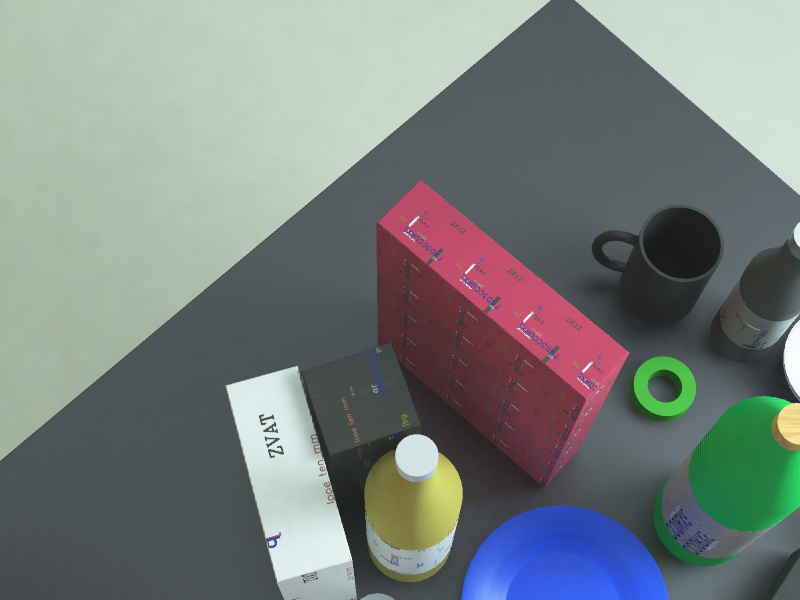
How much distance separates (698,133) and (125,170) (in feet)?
3.858

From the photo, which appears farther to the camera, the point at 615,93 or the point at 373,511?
the point at 615,93

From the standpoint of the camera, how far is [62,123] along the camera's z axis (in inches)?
90.78

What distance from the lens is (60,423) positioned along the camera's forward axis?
1.263m

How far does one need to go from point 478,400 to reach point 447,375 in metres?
0.036

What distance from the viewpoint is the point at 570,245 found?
133.3cm

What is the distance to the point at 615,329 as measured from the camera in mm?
1302

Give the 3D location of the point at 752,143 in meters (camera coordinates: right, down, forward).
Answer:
(0.596, -0.264, 2.307)

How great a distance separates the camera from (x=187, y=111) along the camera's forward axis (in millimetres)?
2317

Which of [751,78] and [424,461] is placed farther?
[751,78]

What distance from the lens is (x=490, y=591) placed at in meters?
1.202

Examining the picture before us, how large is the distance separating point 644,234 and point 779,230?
0.172 metres

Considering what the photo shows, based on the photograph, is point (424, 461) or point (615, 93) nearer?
point (424, 461)

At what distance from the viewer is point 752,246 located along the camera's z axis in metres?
1.335

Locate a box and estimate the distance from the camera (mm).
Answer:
(359, 417), 1049 mm

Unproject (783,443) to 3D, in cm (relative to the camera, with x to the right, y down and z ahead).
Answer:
(26.7, 10.0, 95.2)

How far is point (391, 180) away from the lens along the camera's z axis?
1356mm

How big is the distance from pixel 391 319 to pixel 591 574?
28.9 centimetres
